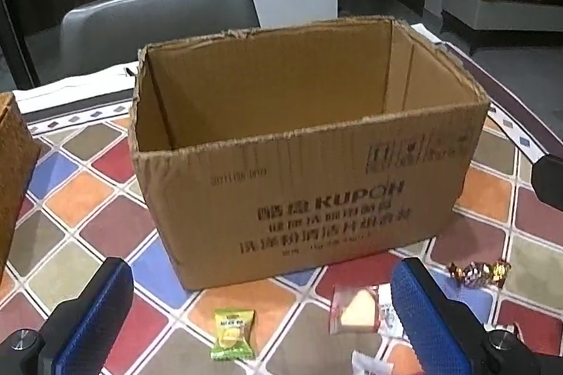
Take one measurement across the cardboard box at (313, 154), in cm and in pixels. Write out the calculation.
Actual span ~ 20.1 cm
Edge pixels: (293, 26), (331, 263)
Apparent span = sqrt((331 - 293)**2 + (263 - 26)**2) = 240 px
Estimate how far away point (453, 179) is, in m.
0.260
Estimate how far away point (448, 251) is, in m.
0.306
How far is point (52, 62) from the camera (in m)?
2.403
